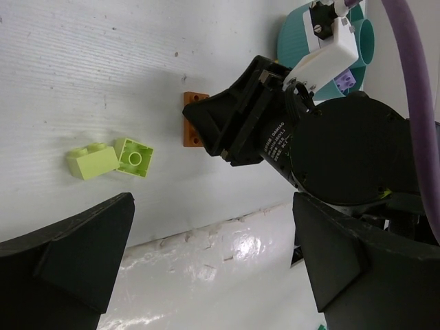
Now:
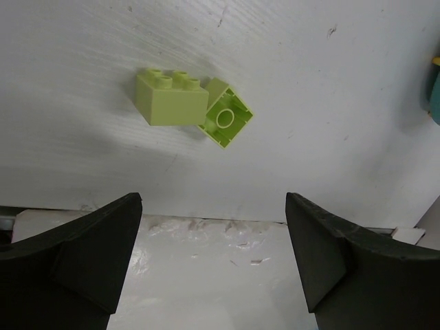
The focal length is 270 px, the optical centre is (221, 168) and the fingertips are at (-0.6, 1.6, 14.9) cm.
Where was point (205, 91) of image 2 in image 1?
[110, 147]
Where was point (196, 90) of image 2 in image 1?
[104, 148]
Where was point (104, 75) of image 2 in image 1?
[45, 165]
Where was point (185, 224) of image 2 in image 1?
[150, 247]
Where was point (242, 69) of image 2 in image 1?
[134, 125]
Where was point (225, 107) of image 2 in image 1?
[132, 152]
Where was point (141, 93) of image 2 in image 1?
[71, 165]
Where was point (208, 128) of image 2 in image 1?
[128, 169]
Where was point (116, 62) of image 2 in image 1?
[49, 154]
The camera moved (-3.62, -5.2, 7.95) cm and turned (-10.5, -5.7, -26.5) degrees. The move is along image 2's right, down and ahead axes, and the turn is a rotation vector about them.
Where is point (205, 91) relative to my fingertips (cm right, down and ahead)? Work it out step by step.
Same point in image 1: (110, 147)
Lens distortion: small
With the camera's turn undone = (110, 147) rotated by (10.5, 5.7, 26.5) degrees = (167, 56)
Shift in x = 167 - 205 = -38 px
Pixels from centre = 167 - 221 = -54 px
Depth = (focal length * move right - pixels from centre * move ahead) / shift = (270 * (-3.62) - (-54) * 7.95) / (-38) = (-977.4 - (-429.3)) / (-38) = -548.1 / (-38) = 14.4 cm
Right of the camera = (x - centre x) * depth / focal length = (205 - 221) * 14.4 / 270 = -0.9 cm
Down from the camera = (y - centre y) * depth / focal length = (91 - 168) * 14.4 / 270 = -4.1 cm
Offset = (right, down, depth) - fingertips = (-0.9, -4.1, 14.4) - (-0.6, 1.6, 14.9) = (-0.3, -5.7, -0.5) cm
If I closed now, would that point be between the fingertips? no
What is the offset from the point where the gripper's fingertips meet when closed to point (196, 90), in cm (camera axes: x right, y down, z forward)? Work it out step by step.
Same point in image 1: (104, 148)
Lens distortion: small
With the camera's turn undone = (104, 148) rotated by (10.5, 5.7, 26.5) degrees = (162, 55)
Shift in y = 55 - 90 = -35 px
Pixels from centre = 55 - 168 = -113 px
Depth = (focal length * move down - pixels from centre * move ahead) / shift = (270 * (-5.2) - (-113) * 7.95) / (-35) = (-1404 - (-898.35)) / (-35) = -505.65 / (-35) = 14.4 cm
Right of the camera = (x - centre x) * depth / focal length = (196 - 221) * 14.4 / 270 = -1.3 cm
Down from the camera = (y - centre y) * depth / focal length = (90 - 168) * 14.4 / 270 = -4.2 cm
Offset = (right, down, depth) - fingertips = (-1.3, -4.2, 14.4) - (-0.6, 1.6, 14.9) = (-0.7, -5.8, -0.5) cm
If I closed now, would that point be between the fingertips? no
